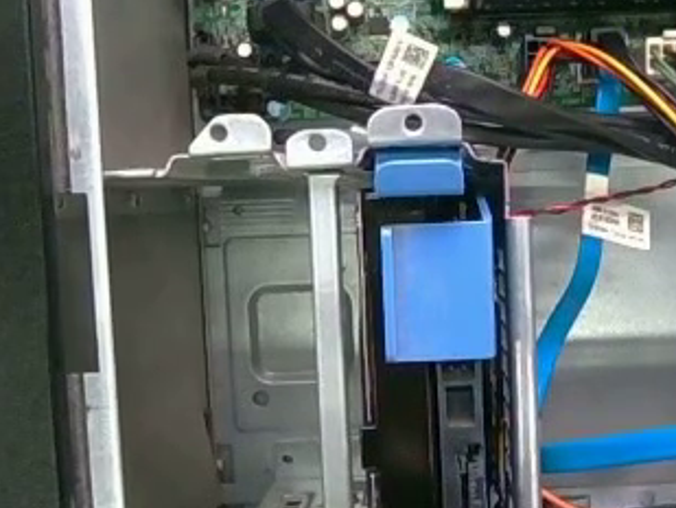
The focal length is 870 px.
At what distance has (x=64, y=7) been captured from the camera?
156 millimetres

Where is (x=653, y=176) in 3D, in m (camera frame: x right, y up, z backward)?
(0.098, 0.024, -0.262)

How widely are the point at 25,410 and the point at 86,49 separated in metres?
0.064

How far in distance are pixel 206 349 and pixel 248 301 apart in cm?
2.3

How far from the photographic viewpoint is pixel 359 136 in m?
0.163

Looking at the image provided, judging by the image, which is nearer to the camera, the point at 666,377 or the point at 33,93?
the point at 33,93

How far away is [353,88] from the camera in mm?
242

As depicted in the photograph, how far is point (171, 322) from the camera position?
0.278 m

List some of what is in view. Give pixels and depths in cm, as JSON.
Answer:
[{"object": "grey drive cage", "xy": [261, 342], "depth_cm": 32.3}, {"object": "disk", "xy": [434, 432], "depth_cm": 17.0}]

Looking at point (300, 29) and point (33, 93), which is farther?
point (300, 29)

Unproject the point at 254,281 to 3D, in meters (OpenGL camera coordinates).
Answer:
(-0.030, -0.010, -0.322)

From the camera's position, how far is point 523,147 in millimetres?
242

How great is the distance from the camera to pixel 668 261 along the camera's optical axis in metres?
0.312

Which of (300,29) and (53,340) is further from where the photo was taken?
(300,29)

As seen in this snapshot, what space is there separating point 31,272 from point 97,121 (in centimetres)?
2.9

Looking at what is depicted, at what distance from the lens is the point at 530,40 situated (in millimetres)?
274

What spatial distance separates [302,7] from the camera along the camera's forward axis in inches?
11.63

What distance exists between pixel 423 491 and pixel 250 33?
160mm
